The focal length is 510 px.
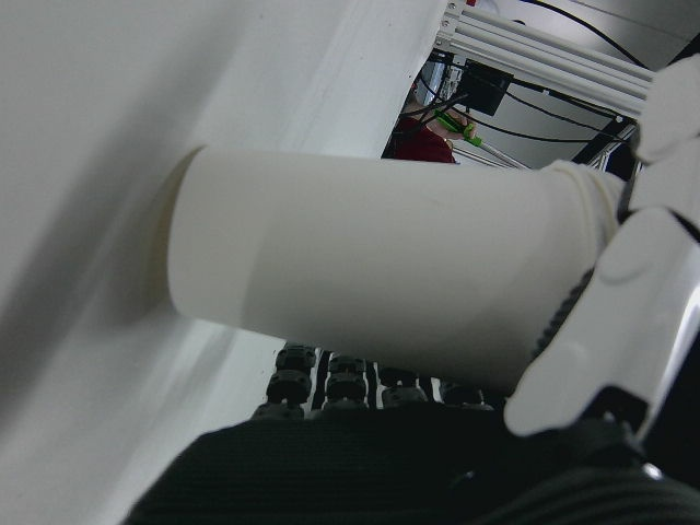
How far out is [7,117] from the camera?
8.2 cm

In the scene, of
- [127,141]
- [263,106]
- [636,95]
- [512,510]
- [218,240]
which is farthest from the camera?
[636,95]

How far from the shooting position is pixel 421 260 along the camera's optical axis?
0.429ft

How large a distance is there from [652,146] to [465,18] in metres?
0.69

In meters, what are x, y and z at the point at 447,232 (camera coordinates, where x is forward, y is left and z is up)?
(0.131, -0.025, 0.009)

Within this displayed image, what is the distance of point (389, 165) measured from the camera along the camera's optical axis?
148 millimetres

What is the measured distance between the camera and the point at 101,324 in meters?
0.13

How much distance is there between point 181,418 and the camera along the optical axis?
23.7 centimetres

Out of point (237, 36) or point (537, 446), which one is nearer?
point (537, 446)

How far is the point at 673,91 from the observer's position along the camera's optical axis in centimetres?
9.7

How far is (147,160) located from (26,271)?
0.04 m

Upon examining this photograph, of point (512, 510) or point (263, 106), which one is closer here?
point (512, 510)

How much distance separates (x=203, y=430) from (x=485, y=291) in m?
0.22

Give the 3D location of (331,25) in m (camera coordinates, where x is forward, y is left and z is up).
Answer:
(0.235, 0.009, 0.111)

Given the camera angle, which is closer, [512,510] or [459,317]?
[512,510]

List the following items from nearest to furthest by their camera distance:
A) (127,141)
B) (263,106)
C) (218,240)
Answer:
(127,141) < (218,240) < (263,106)

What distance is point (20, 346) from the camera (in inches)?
4.16

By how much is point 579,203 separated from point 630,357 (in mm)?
62

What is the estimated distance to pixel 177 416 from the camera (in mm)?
230

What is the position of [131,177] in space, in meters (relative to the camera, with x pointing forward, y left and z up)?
(0.123, 0.053, 0.021)

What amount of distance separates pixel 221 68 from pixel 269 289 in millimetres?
65

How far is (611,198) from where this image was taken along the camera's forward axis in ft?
0.41

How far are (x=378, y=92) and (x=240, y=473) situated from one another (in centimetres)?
39.8
